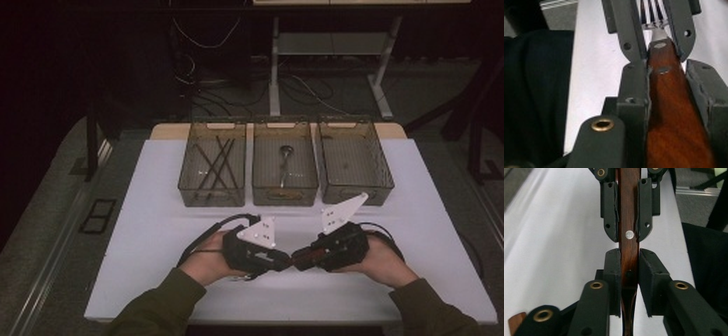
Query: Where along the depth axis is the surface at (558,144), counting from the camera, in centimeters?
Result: 30.2 centimeters
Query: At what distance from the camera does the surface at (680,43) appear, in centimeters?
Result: 11.1 centimeters
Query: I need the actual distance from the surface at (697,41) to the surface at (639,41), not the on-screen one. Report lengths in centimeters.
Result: 10.9 centimeters
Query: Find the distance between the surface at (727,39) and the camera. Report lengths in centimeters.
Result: 20.2 centimeters
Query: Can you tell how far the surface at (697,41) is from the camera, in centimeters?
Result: 21.0 centimeters
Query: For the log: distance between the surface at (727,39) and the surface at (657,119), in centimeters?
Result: 15.0 centimeters
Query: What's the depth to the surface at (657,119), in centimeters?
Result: 8.0 centimeters
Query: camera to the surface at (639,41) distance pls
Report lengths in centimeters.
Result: 11.7 centimeters
